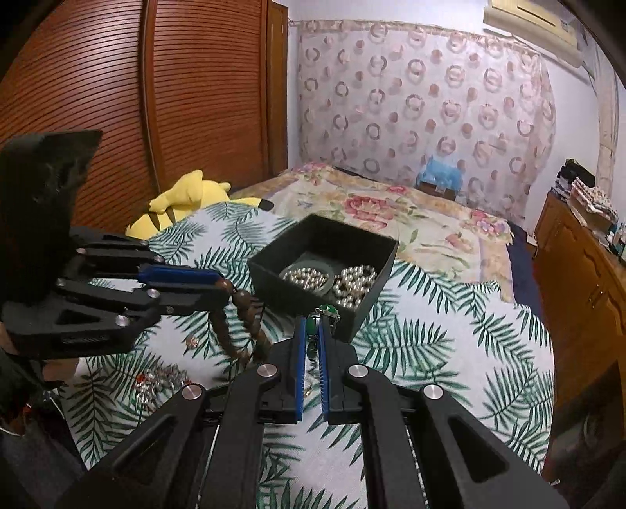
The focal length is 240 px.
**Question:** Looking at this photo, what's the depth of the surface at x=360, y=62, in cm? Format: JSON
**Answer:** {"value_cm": 146}

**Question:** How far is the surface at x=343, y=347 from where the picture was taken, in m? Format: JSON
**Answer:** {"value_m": 0.10}

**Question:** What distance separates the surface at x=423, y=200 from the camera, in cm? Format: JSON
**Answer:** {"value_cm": 119}

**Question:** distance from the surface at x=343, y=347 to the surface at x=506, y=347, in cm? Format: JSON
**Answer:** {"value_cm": 26}

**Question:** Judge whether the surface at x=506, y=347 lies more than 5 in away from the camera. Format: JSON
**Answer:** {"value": true}

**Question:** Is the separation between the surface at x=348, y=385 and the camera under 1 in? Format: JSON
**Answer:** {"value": false}

